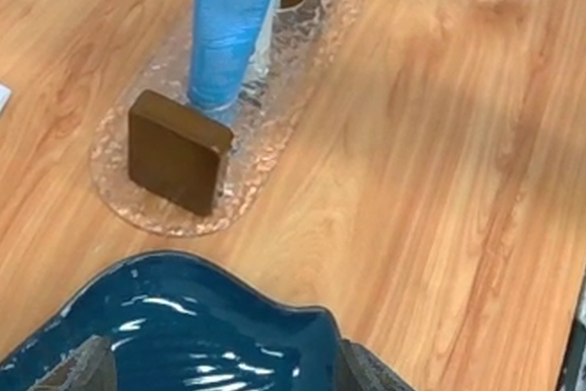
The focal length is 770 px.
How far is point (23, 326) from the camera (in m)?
0.46
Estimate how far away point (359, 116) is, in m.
0.55
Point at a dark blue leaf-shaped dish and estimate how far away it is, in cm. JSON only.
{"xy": [224, 356], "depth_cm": 43.7}
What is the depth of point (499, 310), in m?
0.50
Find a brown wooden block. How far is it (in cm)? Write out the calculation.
Location: (176, 139)
Opposite edges: (128, 129), (221, 173)
Apparent size = √((221 − 128)² + (173 − 129)²) = 103 px
Actual size ≈ 6.0 cm
Distance from the camera = focal length × actual size ÷ apparent size = 770 × 6.0 ÷ 103 = 44.9 cm
